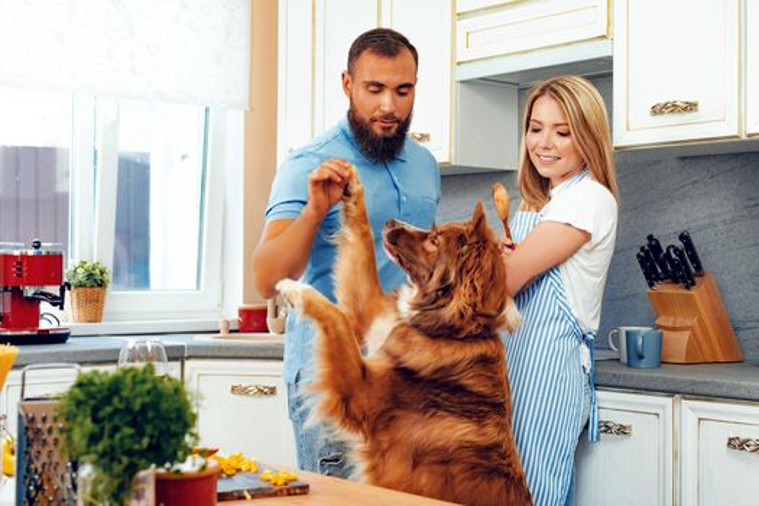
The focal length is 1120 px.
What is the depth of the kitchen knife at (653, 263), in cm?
319.5
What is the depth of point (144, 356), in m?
1.904
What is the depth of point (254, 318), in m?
4.074
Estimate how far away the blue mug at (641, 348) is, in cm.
296.1
